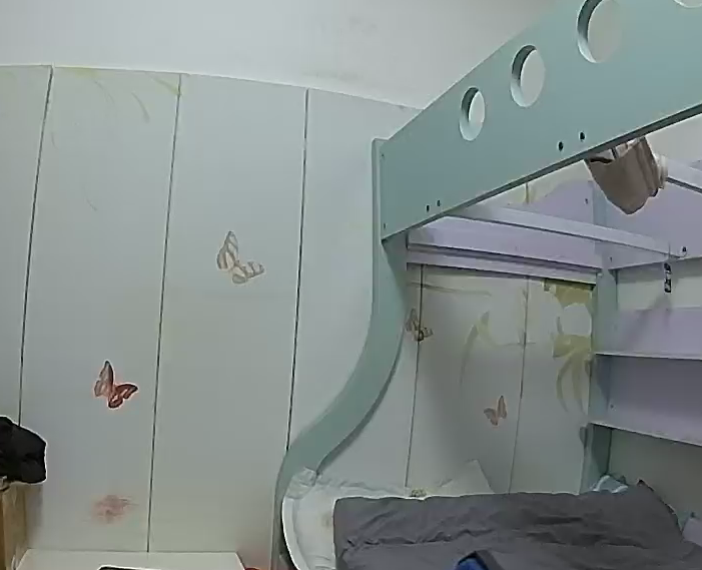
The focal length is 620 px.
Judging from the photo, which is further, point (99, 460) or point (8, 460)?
point (99, 460)

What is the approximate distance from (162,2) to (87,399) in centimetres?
128.5

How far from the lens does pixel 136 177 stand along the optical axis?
1712 millimetres

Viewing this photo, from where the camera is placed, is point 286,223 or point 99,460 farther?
point 286,223

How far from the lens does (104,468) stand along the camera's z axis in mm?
1594

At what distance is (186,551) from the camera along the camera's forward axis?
164.0 centimetres

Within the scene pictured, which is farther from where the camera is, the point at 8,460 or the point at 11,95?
the point at 11,95

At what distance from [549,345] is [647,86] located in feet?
4.512

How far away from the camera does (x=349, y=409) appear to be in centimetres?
181.0

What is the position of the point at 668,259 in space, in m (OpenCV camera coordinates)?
(1.053, -0.117, 1.853)

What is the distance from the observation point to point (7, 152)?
1.596 meters

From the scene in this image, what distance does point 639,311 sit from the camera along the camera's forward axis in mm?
2004

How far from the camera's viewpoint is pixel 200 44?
6.036 ft

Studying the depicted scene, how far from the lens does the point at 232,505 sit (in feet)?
5.579

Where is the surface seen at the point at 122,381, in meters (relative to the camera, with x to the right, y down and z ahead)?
(-0.635, 0.264, 1.638)

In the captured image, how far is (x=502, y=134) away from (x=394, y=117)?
2.722ft

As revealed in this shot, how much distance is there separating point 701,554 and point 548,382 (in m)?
0.822

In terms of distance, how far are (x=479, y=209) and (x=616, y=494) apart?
96.1 centimetres

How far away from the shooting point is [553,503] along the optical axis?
164.7 centimetres

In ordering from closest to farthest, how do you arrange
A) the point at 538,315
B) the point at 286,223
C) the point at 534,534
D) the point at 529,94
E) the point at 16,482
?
the point at 529,94 < the point at 16,482 < the point at 534,534 < the point at 286,223 < the point at 538,315

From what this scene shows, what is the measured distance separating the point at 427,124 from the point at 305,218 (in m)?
0.491

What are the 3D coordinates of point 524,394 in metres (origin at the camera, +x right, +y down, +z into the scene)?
(0.595, 0.345, 2.026)

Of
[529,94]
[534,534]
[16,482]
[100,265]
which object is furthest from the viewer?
[100,265]
